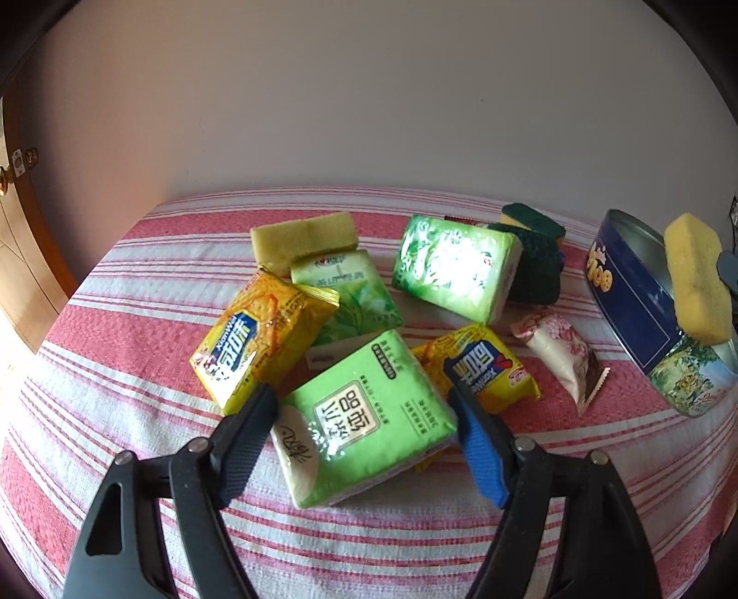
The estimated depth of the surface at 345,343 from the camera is 13.9 cm.
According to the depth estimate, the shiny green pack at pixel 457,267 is 15.1 cm from the camera.
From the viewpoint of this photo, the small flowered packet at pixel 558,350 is 13.7 cm away.
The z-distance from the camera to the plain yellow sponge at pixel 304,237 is 16.8 cm.
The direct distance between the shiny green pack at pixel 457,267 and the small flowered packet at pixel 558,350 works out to 8.0 cm.
